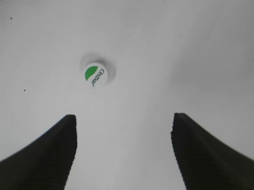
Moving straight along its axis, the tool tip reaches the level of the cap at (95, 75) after 11.4 cm.
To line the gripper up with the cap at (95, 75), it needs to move 3.3 cm to the left.
